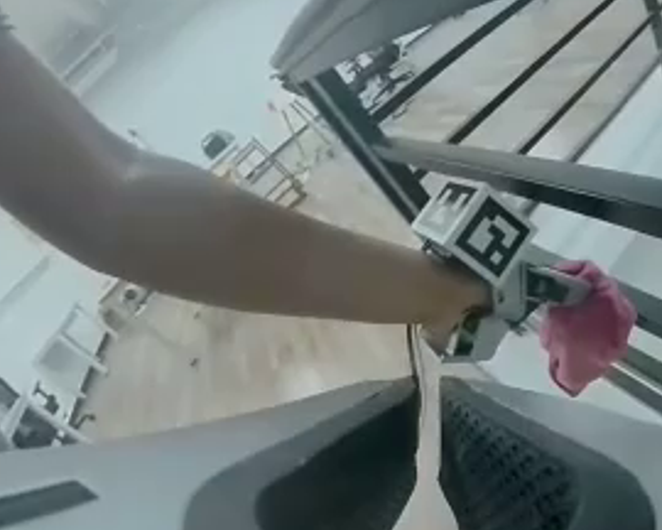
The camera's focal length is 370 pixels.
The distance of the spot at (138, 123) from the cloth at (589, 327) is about 6.7 meters.
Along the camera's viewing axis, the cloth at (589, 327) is 0.3 meters out.
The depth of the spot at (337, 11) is 0.3 meters.
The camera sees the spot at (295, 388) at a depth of 1.8 meters.
